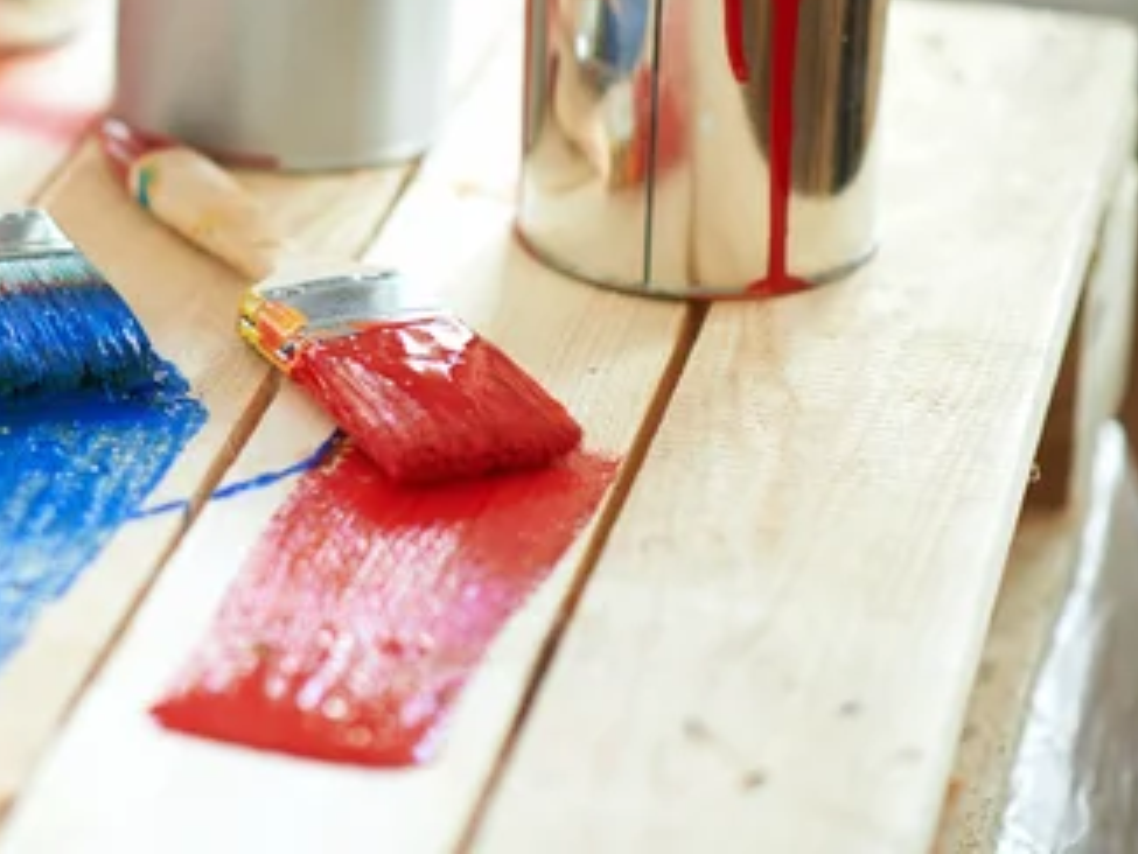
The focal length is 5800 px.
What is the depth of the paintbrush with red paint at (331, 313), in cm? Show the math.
Edges: (103, 118), (546, 464)
Actual size: about 15.4 cm
Size in pixels = sqrt((546 - 103)^2 + (464 - 118)^2) = 562 px
Depth = focal length * actual size / size in pixels = 5800 * 15.4 / 562 = 158.9 cm
